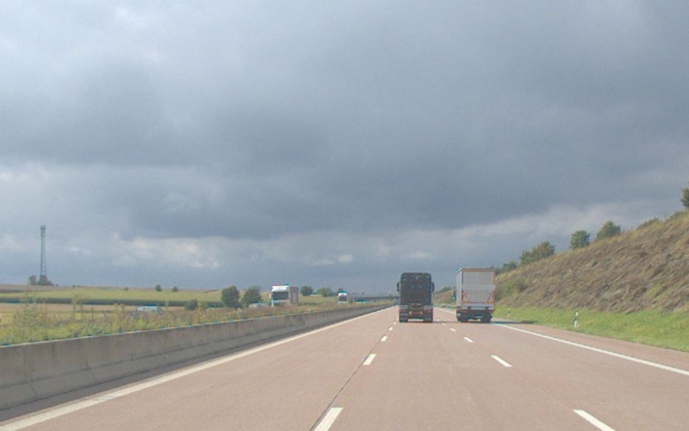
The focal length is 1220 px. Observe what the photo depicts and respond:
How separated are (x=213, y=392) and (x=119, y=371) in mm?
3992

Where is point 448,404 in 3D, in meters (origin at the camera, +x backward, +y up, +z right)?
(-17.90, -2.68, 1.54)

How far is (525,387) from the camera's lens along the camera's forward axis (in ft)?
70.8

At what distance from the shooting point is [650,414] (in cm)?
1645

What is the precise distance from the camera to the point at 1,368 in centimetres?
1747

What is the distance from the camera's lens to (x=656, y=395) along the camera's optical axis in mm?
19557

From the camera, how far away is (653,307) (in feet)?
237

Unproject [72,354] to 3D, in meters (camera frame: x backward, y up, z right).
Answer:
(-21.03, -2.26, -4.61)

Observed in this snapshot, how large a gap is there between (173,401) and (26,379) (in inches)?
85.8

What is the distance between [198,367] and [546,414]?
12531 millimetres

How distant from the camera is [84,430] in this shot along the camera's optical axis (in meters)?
14.3

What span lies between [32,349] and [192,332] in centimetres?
1383

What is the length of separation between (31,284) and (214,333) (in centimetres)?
1681

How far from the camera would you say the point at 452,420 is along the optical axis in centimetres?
1566

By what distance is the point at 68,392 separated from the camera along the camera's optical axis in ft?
65.8

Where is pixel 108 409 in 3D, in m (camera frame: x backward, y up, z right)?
(-17.06, -2.57, -3.26)

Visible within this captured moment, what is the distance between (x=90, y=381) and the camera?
21482 millimetres

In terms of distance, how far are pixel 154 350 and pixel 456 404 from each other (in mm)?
11354
